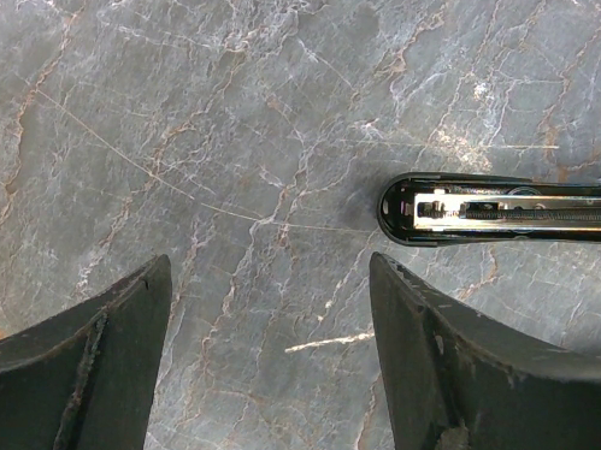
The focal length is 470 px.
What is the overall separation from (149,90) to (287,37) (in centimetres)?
6.2

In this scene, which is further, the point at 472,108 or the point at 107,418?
the point at 472,108

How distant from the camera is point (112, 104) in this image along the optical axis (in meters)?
0.20

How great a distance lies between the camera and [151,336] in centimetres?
12.3

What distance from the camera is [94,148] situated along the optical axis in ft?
0.65

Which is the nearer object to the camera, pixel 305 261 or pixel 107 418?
pixel 107 418

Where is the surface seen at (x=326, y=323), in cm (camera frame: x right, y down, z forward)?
(1.1, 4.3, 20.8)

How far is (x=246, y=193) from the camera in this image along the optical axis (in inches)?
7.93

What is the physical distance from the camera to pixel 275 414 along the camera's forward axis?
21.3cm

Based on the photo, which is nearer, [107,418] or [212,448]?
[107,418]

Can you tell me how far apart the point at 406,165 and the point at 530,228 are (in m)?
0.05

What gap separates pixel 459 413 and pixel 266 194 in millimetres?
135

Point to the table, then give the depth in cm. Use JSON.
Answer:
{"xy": [184, 61], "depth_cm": 19.5}

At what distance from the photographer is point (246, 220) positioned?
20.3 cm

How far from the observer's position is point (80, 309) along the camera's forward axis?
0.321 ft

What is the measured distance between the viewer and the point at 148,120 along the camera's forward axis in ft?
0.65

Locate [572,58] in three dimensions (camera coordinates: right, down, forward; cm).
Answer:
(11.2, -6.9, 19.7)

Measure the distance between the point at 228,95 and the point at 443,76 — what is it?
0.09 meters
